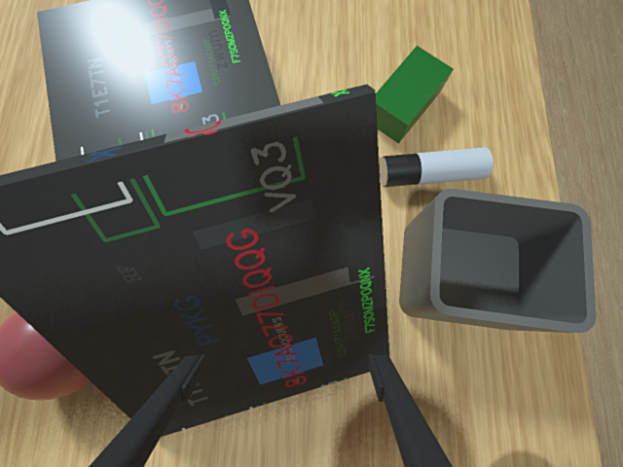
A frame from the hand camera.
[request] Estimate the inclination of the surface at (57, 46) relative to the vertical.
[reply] 90°
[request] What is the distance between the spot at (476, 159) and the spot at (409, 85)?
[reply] 2.6 inches
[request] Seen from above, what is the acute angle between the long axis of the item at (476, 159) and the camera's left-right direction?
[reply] 5°
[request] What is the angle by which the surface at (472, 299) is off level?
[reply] 0°
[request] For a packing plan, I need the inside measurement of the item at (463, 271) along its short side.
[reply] 2.2 inches
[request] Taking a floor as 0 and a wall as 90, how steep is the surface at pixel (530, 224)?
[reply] 90°
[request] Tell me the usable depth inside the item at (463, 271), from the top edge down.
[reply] 2.2 inches
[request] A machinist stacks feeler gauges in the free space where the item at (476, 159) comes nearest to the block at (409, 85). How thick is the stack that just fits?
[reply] 0.6 inches
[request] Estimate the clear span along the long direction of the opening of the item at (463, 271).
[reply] 2.8 inches
